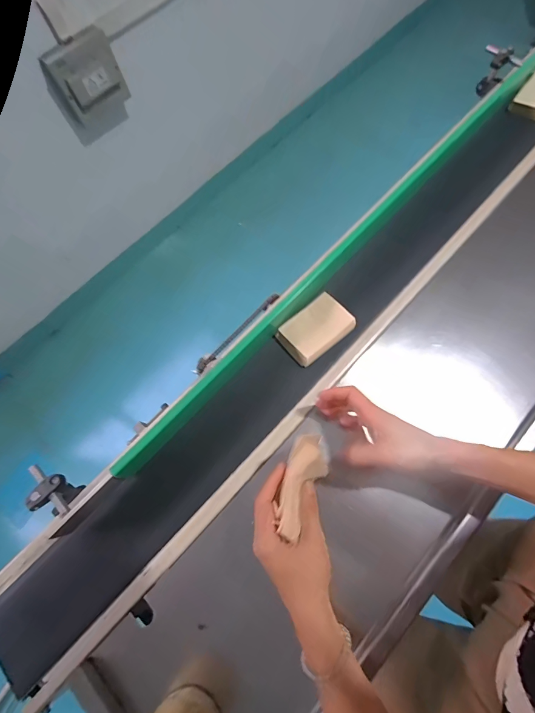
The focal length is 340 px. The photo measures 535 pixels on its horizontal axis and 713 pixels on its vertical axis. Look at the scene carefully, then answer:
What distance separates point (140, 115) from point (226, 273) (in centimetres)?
62.4

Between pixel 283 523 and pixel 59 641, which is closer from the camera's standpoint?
pixel 283 523

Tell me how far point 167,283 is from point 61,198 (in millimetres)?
438

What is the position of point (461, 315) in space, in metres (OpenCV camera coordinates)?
(0.533, -0.112, 0.933)

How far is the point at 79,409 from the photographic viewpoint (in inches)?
60.42

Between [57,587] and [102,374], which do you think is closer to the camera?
[57,587]

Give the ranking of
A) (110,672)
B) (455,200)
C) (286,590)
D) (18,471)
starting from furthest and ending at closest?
(18,471) → (455,200) → (110,672) → (286,590)

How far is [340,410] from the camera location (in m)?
0.466

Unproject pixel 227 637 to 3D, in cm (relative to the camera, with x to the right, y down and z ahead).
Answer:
(-5.4, 37.8, 45.8)

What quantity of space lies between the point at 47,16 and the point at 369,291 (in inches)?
46.33

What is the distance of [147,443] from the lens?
453 millimetres

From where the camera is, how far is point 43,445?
1.515m

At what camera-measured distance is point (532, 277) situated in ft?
2.697

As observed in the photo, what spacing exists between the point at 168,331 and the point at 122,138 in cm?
71.6

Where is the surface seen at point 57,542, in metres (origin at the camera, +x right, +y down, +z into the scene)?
(-0.280, 0.249, 0.454)

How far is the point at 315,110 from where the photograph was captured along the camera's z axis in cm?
172.6

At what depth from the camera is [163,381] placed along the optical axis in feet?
4.837

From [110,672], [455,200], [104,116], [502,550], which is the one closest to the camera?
[110,672]

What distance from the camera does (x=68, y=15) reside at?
3.110ft

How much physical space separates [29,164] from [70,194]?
13.2cm

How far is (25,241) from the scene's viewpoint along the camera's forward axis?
1.143 meters

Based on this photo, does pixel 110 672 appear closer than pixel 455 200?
Yes

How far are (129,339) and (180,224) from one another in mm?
517
